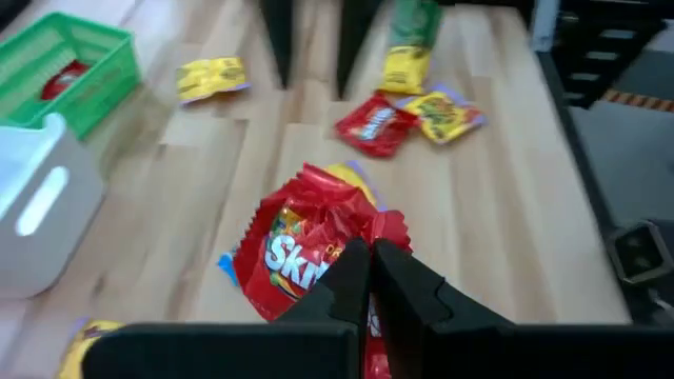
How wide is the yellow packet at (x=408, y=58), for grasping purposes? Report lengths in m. It measures about 0.054m.
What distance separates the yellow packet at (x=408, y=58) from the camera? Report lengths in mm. That's 422mm.
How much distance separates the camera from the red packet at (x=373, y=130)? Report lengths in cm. The red packet at (x=373, y=130) sits about 36.6cm away.
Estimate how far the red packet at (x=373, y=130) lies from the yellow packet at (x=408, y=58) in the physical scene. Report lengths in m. Just about 0.124m.
